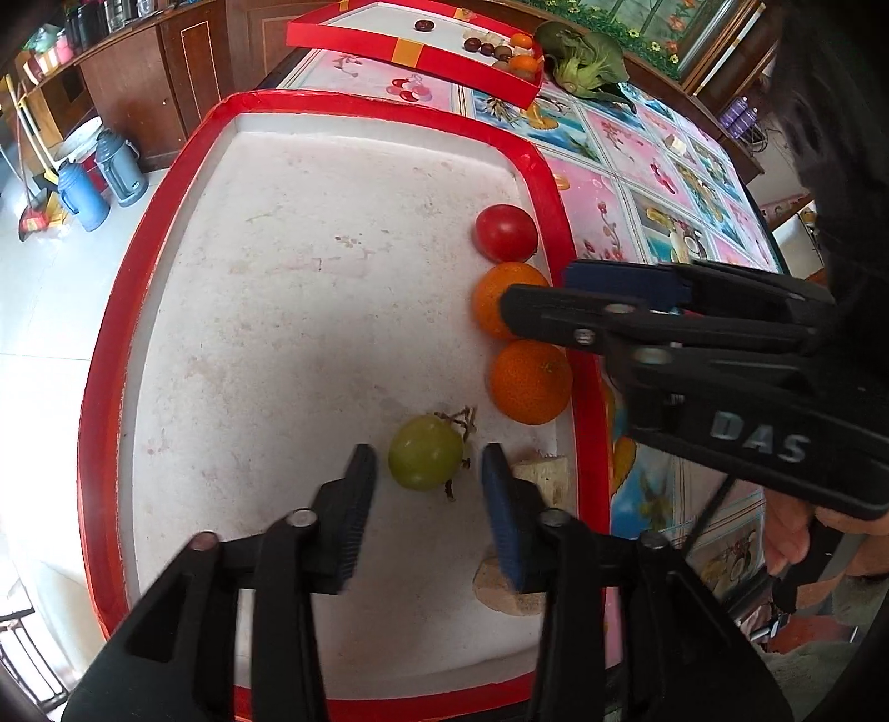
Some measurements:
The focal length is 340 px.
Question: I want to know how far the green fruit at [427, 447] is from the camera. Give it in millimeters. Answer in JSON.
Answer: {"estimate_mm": 109}

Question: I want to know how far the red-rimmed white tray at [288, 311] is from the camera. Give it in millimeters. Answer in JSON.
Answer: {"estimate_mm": 135}

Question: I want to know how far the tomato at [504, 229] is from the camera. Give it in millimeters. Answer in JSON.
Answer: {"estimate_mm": 152}

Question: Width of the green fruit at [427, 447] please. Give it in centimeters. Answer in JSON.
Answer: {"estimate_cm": 2.4}

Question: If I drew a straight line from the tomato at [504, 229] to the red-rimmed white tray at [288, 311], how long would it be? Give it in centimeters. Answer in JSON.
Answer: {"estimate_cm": 10.6}

